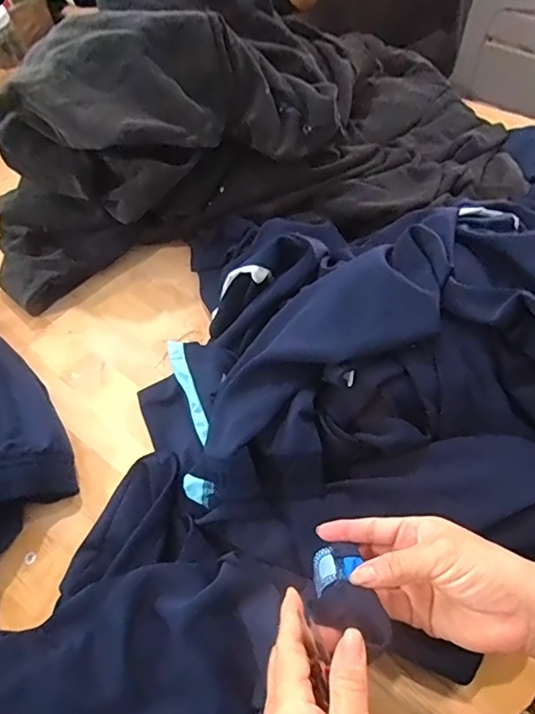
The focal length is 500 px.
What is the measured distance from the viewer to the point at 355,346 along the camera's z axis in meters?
0.46

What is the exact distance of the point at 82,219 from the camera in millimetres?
734

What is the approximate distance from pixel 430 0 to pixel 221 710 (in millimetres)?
1203

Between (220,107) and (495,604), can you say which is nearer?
(495,604)

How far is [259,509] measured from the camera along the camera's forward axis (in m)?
0.48

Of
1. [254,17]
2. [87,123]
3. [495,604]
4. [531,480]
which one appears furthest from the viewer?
[254,17]

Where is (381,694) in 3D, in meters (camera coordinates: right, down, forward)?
(0.099, 0.292, 0.412)

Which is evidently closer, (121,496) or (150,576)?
(150,576)

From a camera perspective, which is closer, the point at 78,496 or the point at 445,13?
the point at 78,496

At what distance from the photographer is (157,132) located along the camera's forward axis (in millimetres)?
615

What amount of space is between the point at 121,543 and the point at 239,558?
0.13 m

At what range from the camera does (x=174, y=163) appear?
0.64m

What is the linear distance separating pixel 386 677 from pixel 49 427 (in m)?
0.43

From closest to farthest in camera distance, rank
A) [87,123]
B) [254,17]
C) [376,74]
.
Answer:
[87,123]
[254,17]
[376,74]

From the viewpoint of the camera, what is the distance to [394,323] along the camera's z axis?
46.2cm

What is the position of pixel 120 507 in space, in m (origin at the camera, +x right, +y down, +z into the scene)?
(-0.154, 0.159, 0.514)

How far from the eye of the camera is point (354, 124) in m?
0.82

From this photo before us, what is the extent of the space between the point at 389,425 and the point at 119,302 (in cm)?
43.0

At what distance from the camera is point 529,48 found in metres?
0.96

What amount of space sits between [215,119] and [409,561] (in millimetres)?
558

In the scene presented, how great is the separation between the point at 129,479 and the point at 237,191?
40.2 cm

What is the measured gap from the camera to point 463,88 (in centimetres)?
105.0

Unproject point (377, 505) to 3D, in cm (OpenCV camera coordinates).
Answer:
(10.4, 14.1, 46.5)
